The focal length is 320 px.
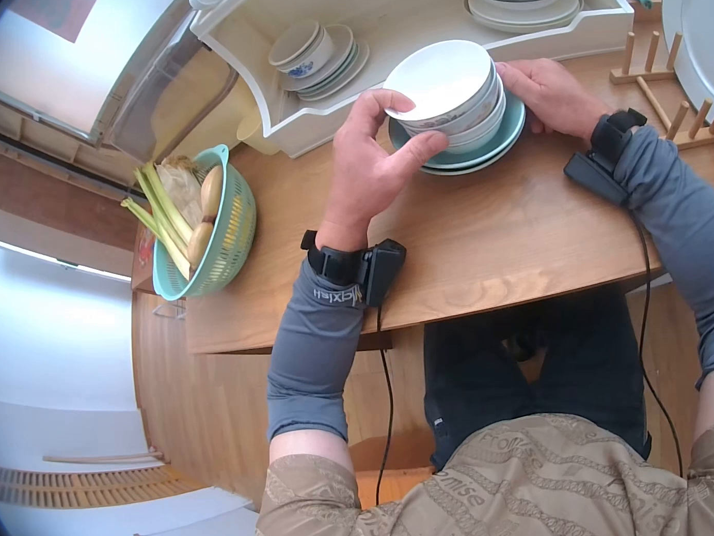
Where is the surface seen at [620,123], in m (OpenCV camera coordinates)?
(0.223, -0.133, 0.185)

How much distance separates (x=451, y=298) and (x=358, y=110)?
0.211 metres

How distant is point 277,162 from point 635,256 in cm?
55.9

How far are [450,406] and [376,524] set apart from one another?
337 millimetres

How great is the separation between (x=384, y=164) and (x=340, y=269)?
10.9cm

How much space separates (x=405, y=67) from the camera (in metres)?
0.273

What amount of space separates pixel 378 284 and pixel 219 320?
0.356 metres

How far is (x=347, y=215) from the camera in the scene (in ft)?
0.944

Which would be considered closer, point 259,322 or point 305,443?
point 305,443

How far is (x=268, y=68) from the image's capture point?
1.656 ft

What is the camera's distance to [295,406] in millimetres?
331

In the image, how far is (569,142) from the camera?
0.914 feet

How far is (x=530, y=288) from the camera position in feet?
0.919

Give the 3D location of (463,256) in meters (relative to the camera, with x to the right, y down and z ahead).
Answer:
(0.113, -0.012, 0.326)

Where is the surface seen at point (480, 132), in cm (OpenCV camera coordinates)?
(11.1, -12.8, 26.2)

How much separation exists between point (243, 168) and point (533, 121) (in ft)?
1.750

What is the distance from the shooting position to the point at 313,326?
13.13 inches

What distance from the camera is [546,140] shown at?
29.5 centimetres

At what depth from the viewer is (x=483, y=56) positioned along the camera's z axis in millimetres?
221
